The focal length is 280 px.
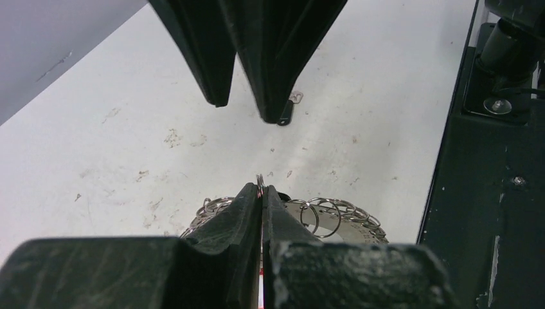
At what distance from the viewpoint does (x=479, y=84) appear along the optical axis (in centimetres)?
37.2

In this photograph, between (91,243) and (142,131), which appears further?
(142,131)

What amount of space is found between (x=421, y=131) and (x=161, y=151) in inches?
14.18

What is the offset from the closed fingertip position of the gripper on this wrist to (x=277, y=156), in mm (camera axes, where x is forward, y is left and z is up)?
(221, -14, 19)

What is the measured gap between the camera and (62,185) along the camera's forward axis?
40.5 centimetres

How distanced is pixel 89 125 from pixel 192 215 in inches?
11.01

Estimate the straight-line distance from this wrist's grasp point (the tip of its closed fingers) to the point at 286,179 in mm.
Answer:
201

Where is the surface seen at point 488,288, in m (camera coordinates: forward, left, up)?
(0.251, -0.199, -0.119)

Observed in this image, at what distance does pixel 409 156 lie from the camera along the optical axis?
33.8 cm

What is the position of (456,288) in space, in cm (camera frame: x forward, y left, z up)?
(25.6, -17.3, -12.1)

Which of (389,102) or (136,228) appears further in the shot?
(389,102)

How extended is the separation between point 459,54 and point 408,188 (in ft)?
0.83

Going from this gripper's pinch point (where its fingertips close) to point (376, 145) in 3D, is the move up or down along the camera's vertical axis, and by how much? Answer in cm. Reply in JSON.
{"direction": "up", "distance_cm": 3.3}

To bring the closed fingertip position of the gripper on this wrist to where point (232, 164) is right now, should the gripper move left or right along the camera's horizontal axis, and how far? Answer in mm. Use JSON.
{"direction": "left", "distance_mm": 47}

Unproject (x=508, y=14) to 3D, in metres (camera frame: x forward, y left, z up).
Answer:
(0.310, -0.268, 0.161)

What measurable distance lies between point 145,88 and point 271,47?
1.468 feet

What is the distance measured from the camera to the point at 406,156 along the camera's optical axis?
33.9 centimetres

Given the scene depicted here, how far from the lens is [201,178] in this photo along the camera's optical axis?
0.37 meters

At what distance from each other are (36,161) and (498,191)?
0.64 m

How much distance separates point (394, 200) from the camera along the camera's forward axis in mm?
311

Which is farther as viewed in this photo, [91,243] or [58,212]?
[58,212]

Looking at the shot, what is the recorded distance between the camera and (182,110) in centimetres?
45.2

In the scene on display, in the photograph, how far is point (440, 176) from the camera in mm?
318

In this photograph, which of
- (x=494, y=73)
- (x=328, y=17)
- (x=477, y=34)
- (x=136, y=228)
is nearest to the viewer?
(x=328, y=17)

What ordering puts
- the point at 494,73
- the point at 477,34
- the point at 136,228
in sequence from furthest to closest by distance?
the point at 477,34, the point at 494,73, the point at 136,228

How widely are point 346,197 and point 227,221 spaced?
25.5cm

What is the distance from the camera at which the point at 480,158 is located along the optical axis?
32.0cm
